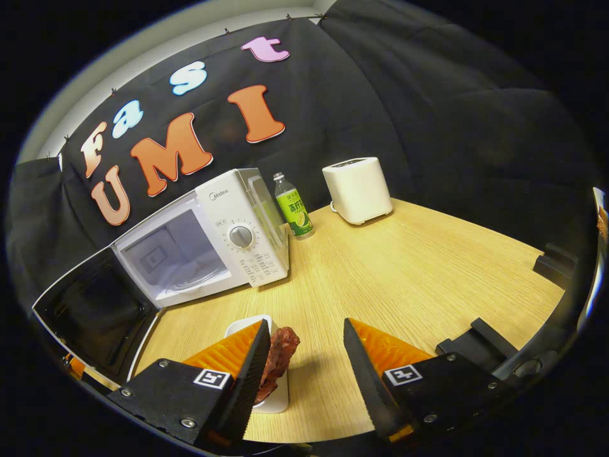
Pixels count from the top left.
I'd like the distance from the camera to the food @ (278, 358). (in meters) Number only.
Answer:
0.138
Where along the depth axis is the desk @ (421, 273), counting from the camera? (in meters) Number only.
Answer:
0.263
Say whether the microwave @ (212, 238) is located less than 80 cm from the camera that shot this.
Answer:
Yes.
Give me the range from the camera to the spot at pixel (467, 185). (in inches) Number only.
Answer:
21.8
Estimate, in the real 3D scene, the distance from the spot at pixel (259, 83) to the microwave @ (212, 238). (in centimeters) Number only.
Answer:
72.9
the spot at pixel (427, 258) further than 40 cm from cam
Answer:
No.
